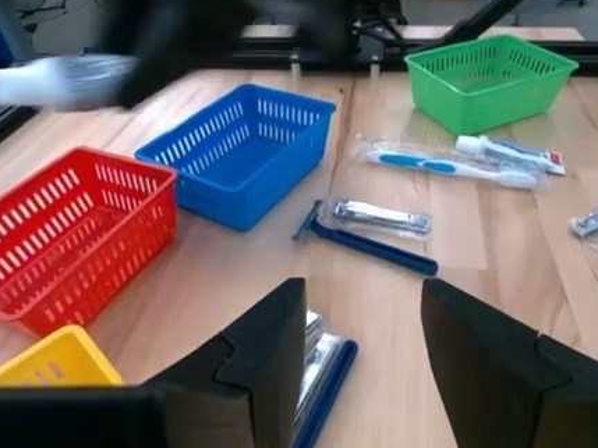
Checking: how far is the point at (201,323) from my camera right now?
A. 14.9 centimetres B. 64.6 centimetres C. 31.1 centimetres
C
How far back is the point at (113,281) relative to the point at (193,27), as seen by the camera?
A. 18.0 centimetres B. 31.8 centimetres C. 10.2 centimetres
C
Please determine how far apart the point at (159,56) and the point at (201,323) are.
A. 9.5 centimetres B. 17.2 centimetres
B
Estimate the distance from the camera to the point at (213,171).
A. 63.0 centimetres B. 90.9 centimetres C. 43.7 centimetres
C
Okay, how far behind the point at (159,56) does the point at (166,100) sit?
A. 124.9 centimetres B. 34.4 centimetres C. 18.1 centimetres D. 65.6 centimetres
B
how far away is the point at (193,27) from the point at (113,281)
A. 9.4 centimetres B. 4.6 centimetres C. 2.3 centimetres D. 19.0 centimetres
D
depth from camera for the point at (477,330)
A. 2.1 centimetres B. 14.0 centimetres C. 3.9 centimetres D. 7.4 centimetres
D
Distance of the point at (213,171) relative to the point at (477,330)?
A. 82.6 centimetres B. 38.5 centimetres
B
